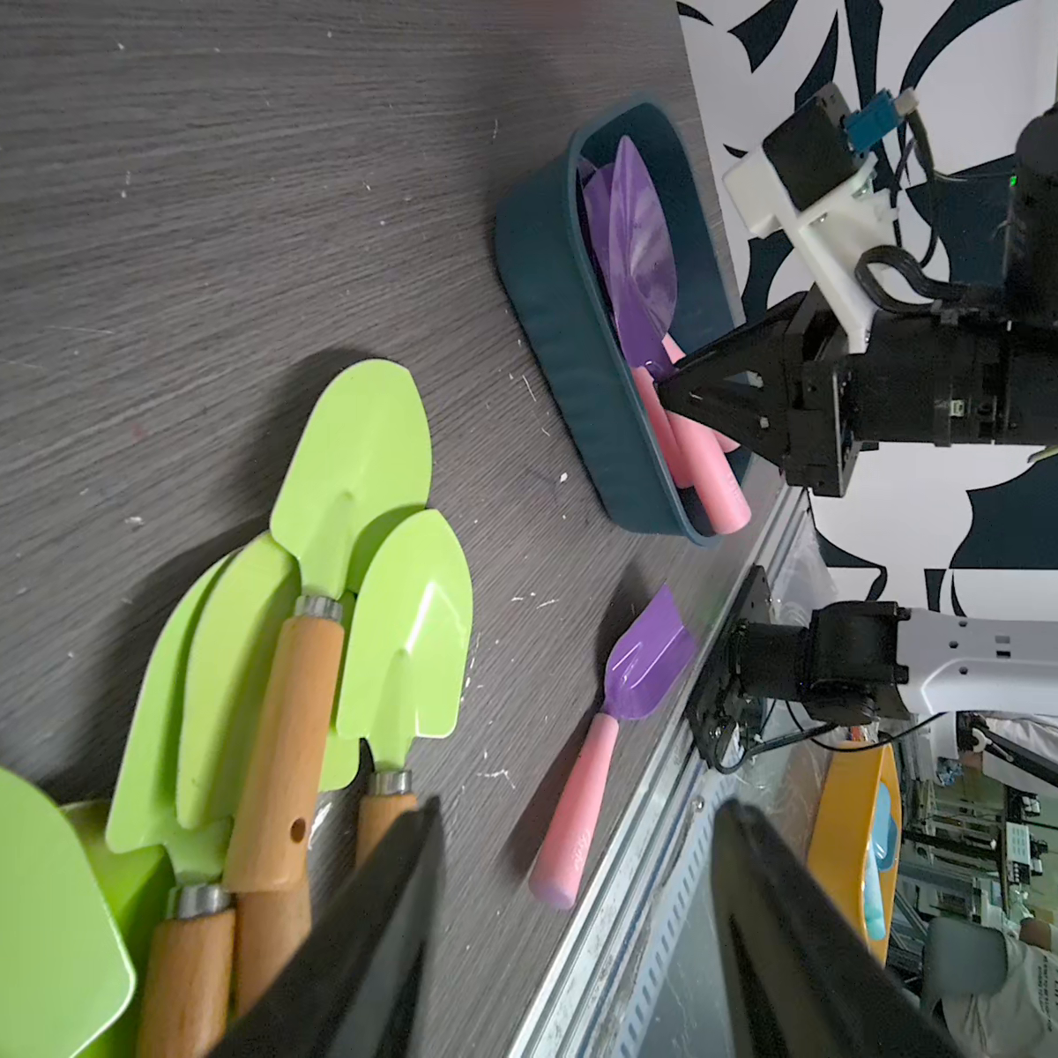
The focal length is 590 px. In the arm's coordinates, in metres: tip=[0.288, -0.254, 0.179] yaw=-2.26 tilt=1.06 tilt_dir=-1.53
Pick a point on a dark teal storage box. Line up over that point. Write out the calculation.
Dark teal storage box: at (544, 266)
Where the gripper would land: (195, 732)
Error right in the picture ~ 0.134 m
Error up in the picture ~ 0.193 m
Picture right, in the arm's axes = (cos(yaw), sin(yaw)) = (cos(-2.26), sin(-2.26)) = (-0.636, -0.772)
Picture up, in the arm's axes = (-sin(yaw), cos(yaw)) = (0.772, -0.636)
Move = error right * picture right + error up * picture up = 0.134 * (-0.636, -0.772) + 0.193 * (0.772, -0.636) = (0.064, -0.226) m
Target = tip + move = (0.288, -0.254) + (0.064, -0.226) = (0.352, -0.480) m
Distance to move = sqrt(0.064**2 + (-0.226)**2) = 0.235 m
Lined up before the move (within 0.02 m)? 0.235 >= 0.02, so no
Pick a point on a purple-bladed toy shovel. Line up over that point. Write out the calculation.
Purple-bladed toy shovel: at (650, 659)
Where the gripper would land: (195, 732)
Error right in the picture ~ 0.291 m
Error up in the picture ~ 0.001 m
Picture right, in the arm's axes = (cos(yaw), sin(yaw)) = (cos(-2.26), sin(-2.26)) = (-0.636, -0.772)
Picture up, in the arm's axes = (-sin(yaw), cos(yaw)) = (0.772, -0.636)
Move = error right * picture right + error up * picture up = 0.291 * (-0.636, -0.772) + 0.001 * (0.772, -0.636) = (-0.184, -0.225) m
Target = tip + move = (0.288, -0.254) + (-0.184, -0.225) = (0.104, -0.479) m
Distance to move = sqrt((-0.184)**2 + (-0.225)**2) = 0.291 m
Lined up before the move (within 0.02 m)? 0.291 >= 0.02, so no
